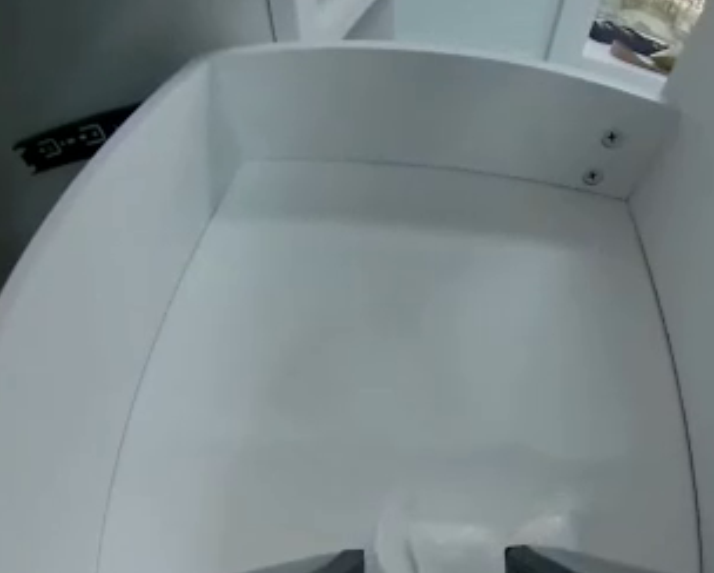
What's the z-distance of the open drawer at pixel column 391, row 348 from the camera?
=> 0.168 metres
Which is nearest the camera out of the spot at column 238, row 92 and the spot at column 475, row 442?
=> the spot at column 475, row 442
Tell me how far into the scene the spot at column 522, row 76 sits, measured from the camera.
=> 0.186 metres
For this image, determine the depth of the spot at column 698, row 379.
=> 0.123 metres
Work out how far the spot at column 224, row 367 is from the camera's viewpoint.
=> 0.172 metres
